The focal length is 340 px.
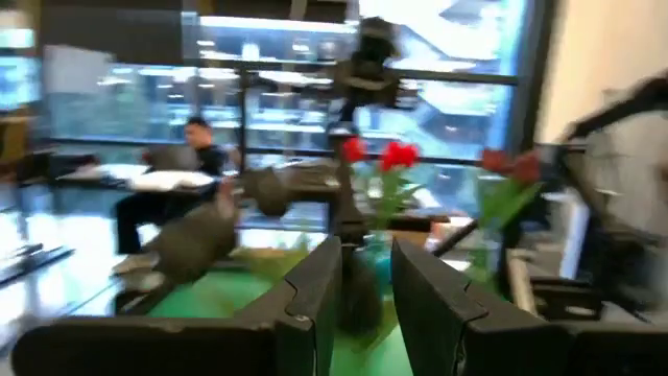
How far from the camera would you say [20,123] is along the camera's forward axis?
1862 mm

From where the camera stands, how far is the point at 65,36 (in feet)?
9.194

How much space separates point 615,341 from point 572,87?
341.4cm

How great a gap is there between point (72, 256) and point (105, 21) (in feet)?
6.362

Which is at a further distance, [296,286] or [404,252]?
[404,252]

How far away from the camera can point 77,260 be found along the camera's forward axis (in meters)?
2.519

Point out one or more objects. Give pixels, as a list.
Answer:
- seated person [193,141]

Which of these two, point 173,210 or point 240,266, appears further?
point 173,210

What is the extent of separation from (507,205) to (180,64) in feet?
9.757

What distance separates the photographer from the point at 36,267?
93.94 inches

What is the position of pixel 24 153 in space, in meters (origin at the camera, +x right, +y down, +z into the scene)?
(-1.770, -0.217, 1.893)

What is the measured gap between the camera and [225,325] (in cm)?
3.5

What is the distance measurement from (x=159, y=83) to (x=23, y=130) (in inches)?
47.20

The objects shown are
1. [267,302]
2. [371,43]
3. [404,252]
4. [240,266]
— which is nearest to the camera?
[267,302]

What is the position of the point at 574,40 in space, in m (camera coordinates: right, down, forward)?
(1.907, -1.214, 2.685)

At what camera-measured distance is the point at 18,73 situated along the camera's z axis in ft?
9.048

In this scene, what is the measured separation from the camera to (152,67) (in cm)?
286.9

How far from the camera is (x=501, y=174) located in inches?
24.10
